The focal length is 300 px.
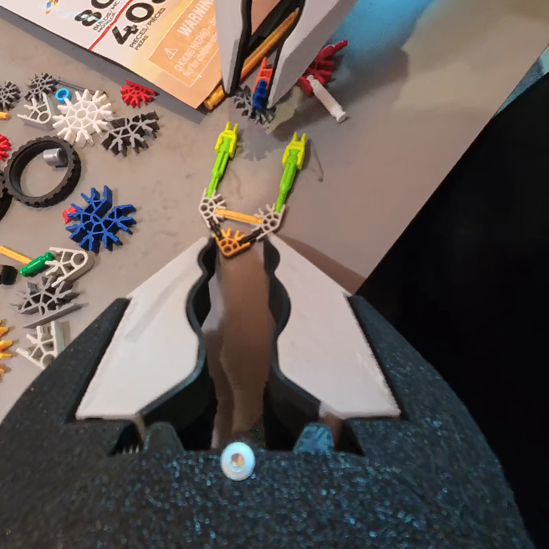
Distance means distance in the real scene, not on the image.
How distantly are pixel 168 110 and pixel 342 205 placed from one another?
120 millimetres

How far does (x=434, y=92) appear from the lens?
0.174m

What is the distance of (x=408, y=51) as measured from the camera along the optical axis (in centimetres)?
18.2

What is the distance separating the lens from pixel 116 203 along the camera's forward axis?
0.160 meters

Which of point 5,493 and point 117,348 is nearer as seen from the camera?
point 5,493

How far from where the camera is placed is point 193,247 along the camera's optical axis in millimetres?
119

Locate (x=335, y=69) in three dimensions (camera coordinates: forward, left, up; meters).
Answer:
(0.180, -0.035, 0.121)

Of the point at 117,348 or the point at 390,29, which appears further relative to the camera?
the point at 390,29

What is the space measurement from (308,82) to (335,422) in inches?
6.92

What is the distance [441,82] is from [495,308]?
0.413 feet

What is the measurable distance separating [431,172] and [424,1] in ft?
0.387

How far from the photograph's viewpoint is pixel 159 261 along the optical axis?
0.152m

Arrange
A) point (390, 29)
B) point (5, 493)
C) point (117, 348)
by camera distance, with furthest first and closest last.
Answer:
point (390, 29)
point (117, 348)
point (5, 493)

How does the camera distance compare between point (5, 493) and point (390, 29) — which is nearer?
point (5, 493)

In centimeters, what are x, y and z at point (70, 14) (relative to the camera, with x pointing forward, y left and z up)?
(18.2, 13.6, 17.3)

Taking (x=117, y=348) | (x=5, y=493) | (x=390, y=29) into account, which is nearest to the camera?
(x=5, y=493)

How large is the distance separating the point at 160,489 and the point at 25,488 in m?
0.025

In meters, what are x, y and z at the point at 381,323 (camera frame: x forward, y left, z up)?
(0.089, -0.030, -0.014)

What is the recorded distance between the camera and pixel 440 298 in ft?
0.524

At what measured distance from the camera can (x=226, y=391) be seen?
0.446 ft

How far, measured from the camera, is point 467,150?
0.176 m

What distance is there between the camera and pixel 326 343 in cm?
8.1

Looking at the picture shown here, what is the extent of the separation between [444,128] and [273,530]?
0.191m
